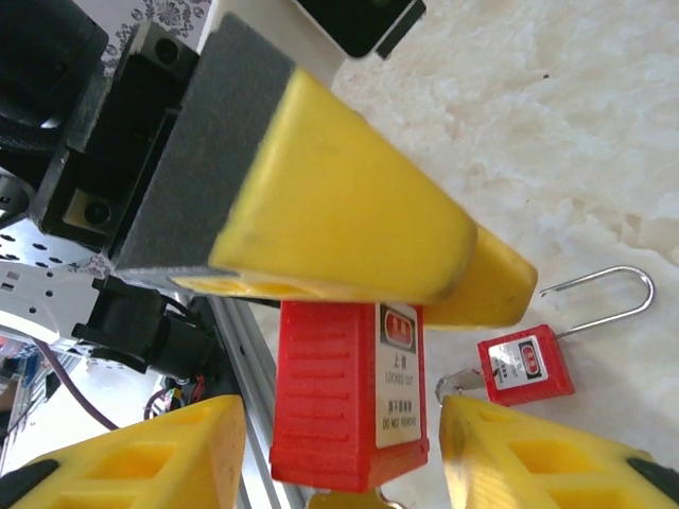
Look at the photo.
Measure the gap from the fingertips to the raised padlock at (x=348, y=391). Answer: About 2.3 centimetres
